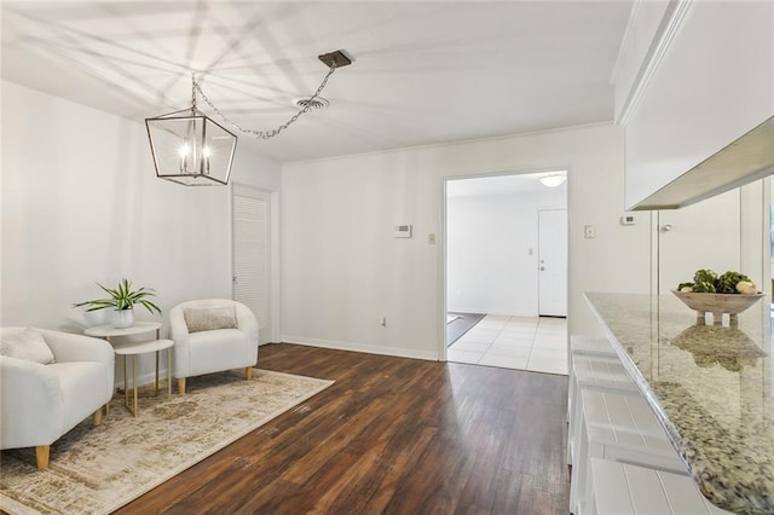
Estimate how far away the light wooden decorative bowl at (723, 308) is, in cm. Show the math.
Edges: (672, 293), (763, 296)
True size ≈ 33.1 cm
Size in pixels = sqrt((763 - 672)^2 + (296 - 293)^2) = 91 px
Focal length ≈ 380 px
Distance = focal length * true size / size in pixels = 380 * 33.1 / 91 = 138.2 cm
